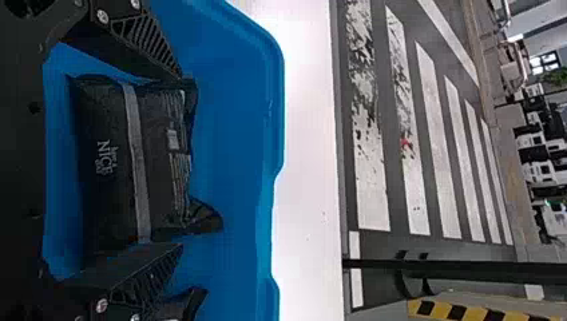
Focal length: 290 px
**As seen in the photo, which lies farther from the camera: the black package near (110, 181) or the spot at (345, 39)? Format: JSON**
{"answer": "spot at (345, 39)"}

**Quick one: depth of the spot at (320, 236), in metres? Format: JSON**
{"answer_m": 0.357}

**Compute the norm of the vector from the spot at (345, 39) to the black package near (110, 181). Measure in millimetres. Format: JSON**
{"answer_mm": 2275}

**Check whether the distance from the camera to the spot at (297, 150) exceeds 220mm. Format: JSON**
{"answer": true}

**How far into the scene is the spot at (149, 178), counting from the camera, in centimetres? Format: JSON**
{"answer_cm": 19.1}

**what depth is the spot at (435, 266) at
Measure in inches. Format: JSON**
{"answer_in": 48.7}

